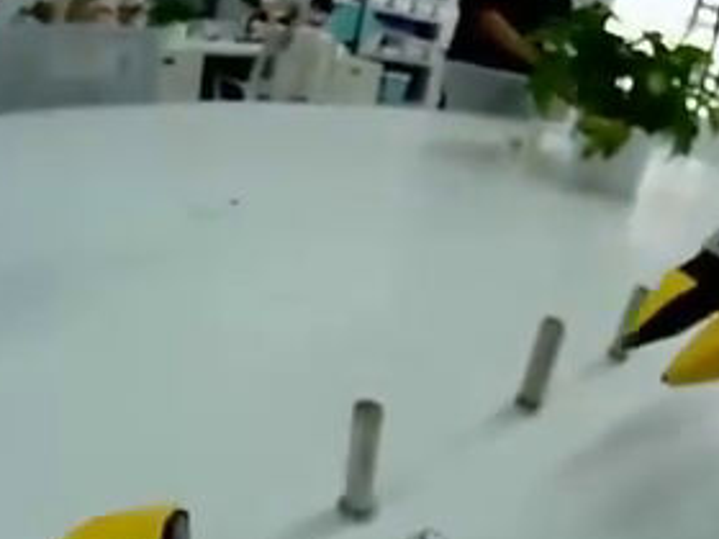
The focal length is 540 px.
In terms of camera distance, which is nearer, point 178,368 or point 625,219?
point 178,368

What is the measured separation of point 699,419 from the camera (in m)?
0.29

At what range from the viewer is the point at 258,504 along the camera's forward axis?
22.1cm

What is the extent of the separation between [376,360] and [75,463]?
189 mm

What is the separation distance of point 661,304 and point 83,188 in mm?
561

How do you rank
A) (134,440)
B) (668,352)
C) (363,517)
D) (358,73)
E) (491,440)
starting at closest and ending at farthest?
1. (363,517)
2. (134,440)
3. (491,440)
4. (668,352)
5. (358,73)

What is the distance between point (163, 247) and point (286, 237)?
0.373ft

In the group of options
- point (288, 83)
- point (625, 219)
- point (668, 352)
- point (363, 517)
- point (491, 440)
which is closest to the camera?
point (363, 517)

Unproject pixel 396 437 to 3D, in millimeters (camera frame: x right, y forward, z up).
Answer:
(17, 272, -86)

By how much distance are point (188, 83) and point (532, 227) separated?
2524mm

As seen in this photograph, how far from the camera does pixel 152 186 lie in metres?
0.58

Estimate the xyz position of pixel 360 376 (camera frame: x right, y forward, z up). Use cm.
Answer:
(-0.1, 31.8, -6.2)

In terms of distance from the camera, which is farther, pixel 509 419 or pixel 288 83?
pixel 288 83

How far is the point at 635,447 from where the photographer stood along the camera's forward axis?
0.886 feet

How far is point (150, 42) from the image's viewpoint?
1.05 metres

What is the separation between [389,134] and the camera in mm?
1027

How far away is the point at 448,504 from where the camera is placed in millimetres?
231

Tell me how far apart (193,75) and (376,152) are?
2206mm

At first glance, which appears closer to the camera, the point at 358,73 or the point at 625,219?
the point at 625,219

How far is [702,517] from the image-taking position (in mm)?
217

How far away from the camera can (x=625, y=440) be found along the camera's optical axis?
0.28 m

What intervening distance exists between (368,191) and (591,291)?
12.04 inches

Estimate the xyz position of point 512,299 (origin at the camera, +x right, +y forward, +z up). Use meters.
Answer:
(0.125, 0.435, -0.025)
